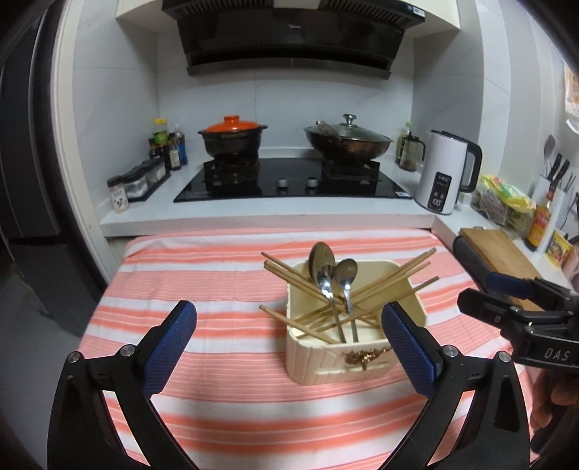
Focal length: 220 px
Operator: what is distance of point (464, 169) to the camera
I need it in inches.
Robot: 19.7 inches
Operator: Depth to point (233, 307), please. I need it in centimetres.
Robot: 37.3 centimetres
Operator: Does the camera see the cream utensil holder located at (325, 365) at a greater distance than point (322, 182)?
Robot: no
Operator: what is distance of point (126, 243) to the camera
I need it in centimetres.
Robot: 57.4 centimetres
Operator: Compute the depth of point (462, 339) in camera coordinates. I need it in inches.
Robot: 11.2 inches
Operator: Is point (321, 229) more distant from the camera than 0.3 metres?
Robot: yes
